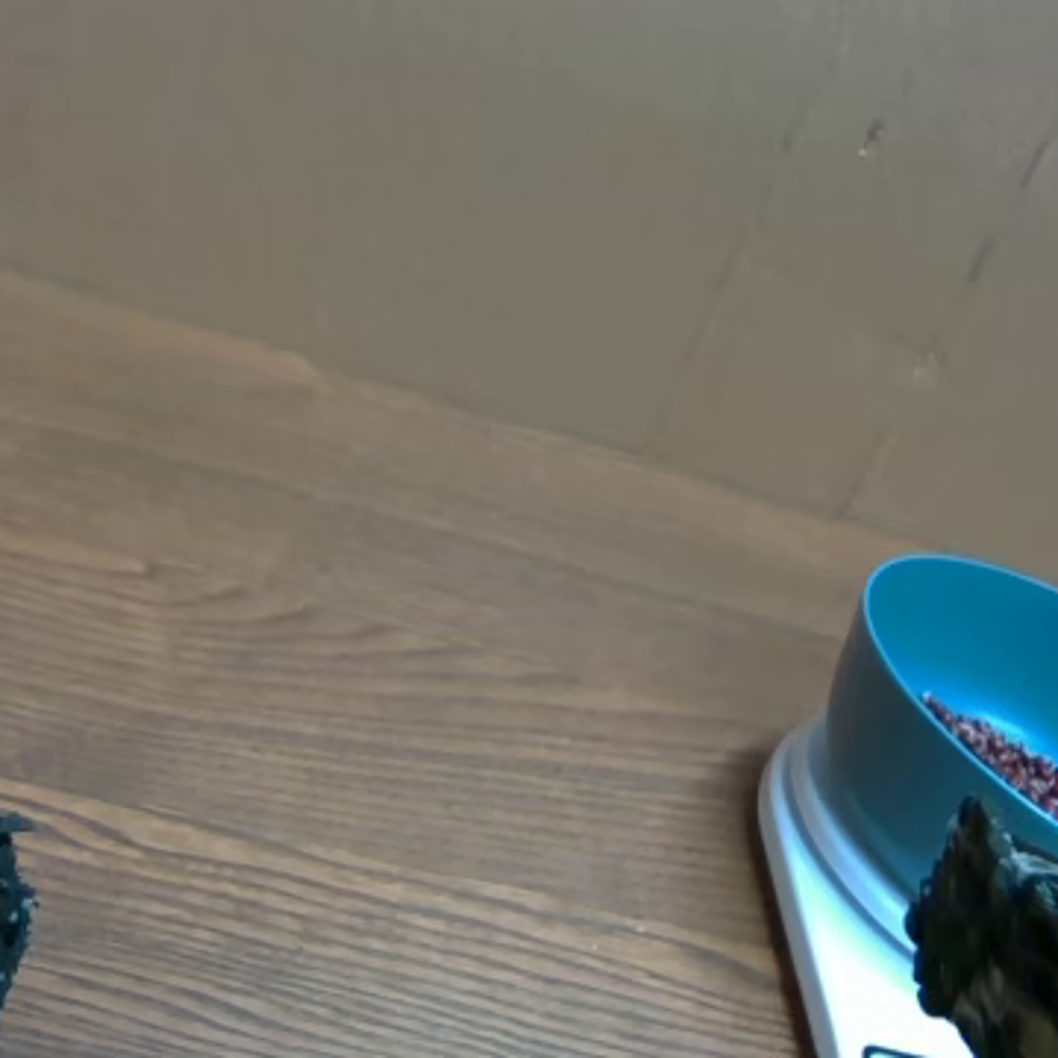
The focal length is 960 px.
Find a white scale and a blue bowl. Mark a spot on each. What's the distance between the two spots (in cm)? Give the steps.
White scale: at (839, 900), depth ≈ 31.3 cm
Blue bowl: at (977, 636), depth ≈ 38.5 cm
Difference across the image ≈ 11.4 cm
Depth difference = 38.5 - 31.3 = 7.2 cm
Distance = √(difference across the image² + depth difference²) = √(11.4² + 7.2²) = 13.5 cm
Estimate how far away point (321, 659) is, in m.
0.368
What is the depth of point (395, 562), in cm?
43.9
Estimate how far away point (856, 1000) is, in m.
0.282
